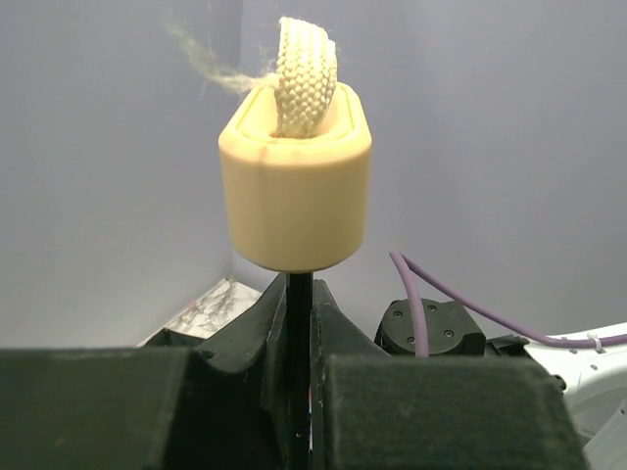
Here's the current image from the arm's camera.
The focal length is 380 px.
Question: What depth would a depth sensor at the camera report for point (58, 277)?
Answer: around 23.1 inches

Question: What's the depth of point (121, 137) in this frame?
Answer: around 23.8 inches

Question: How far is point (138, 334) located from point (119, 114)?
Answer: around 18.0 inches

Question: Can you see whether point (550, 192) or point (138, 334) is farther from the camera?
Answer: point (138, 334)

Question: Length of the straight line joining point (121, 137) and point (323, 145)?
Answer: around 24.5 inches

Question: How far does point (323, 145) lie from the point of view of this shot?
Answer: around 3.4 inches

